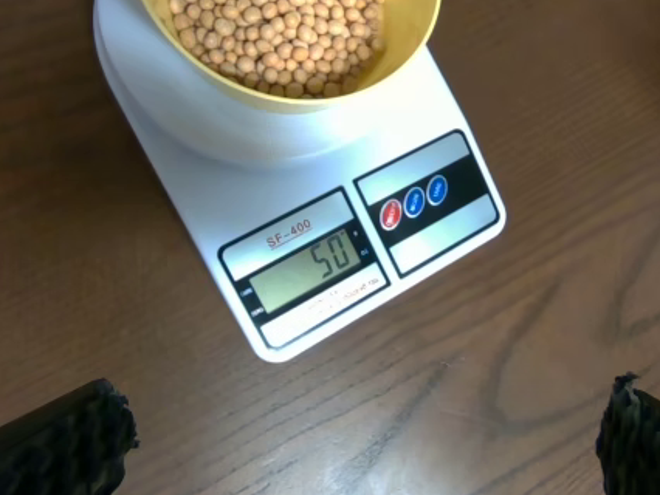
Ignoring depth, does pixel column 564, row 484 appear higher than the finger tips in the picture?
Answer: No.
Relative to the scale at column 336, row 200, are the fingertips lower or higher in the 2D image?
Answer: Lower.
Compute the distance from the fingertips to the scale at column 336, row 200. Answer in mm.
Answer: 160 millimetres.
